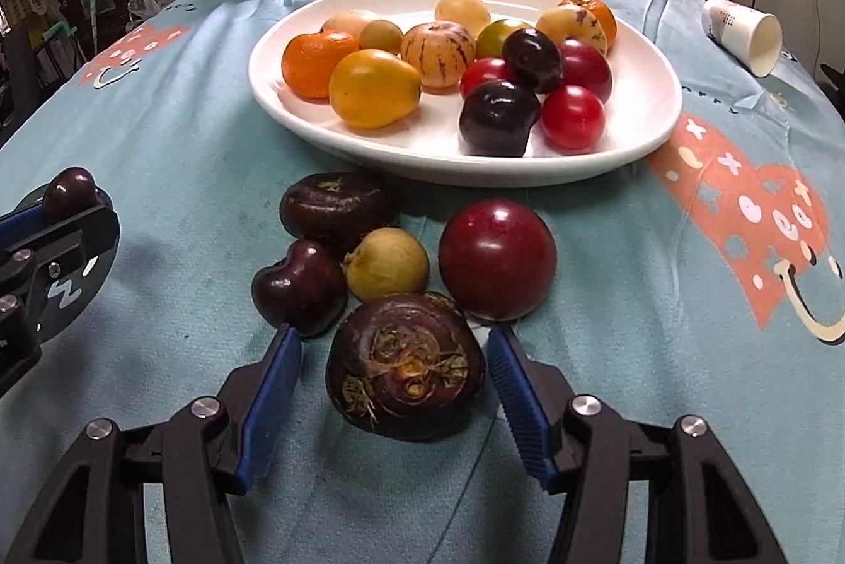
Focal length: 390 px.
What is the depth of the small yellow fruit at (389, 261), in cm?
13.3
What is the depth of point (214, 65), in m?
0.266
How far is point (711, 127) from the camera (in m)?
0.185
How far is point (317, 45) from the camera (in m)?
0.184
